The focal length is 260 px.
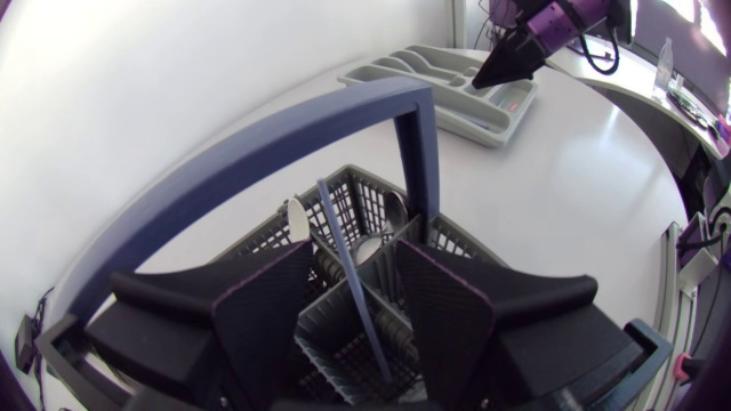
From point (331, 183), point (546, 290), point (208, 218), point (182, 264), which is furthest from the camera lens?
point (208, 218)

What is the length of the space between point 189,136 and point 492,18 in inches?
54.45

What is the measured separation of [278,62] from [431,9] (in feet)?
2.527

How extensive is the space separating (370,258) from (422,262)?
0.070m

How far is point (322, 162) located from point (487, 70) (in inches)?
10.76

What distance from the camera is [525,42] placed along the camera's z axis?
17.9 centimetres

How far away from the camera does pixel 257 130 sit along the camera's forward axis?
6.8 cm

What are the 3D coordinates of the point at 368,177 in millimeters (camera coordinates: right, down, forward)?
(10, -7, 191)

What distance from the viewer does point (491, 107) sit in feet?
1.250

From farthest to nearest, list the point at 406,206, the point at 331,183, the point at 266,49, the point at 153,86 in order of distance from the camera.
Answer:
the point at 266,49 → the point at 153,86 → the point at 331,183 → the point at 406,206

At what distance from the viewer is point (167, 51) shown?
15.64 inches

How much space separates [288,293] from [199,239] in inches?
13.09

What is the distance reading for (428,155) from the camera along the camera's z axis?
11.6 centimetres

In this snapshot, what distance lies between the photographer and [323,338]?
15.0 centimetres

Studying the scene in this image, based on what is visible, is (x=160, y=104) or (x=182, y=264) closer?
(x=182, y=264)

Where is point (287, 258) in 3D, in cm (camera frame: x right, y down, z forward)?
(-2.2, 2.4, 8.1)

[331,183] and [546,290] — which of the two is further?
[331,183]

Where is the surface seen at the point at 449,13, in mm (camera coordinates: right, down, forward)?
(316, -579, 682)

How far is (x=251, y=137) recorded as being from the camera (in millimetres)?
65

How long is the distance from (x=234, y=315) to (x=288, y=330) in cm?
3.9

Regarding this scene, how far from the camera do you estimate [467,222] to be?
0.927ft

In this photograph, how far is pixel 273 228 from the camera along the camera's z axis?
0.181m

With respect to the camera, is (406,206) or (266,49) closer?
(406,206)
